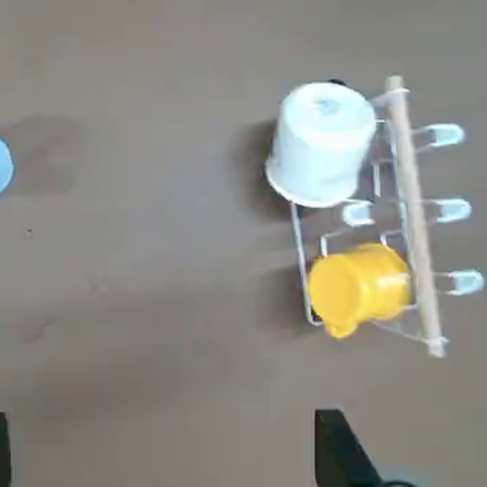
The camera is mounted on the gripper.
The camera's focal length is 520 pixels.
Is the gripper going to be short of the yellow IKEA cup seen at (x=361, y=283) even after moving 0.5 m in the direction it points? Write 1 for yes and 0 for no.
0
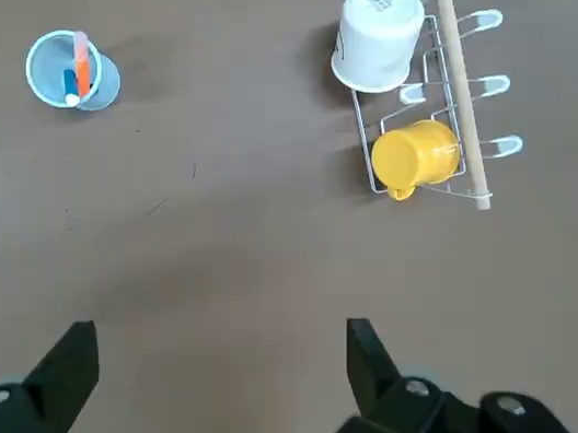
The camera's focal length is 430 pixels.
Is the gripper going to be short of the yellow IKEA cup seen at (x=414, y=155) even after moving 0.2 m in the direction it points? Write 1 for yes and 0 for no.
1
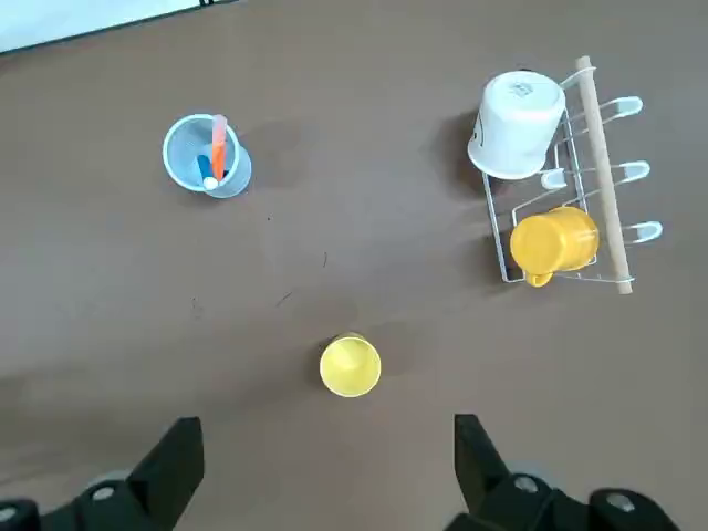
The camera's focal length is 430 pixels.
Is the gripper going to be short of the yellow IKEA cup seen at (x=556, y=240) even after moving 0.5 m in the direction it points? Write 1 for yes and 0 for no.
0
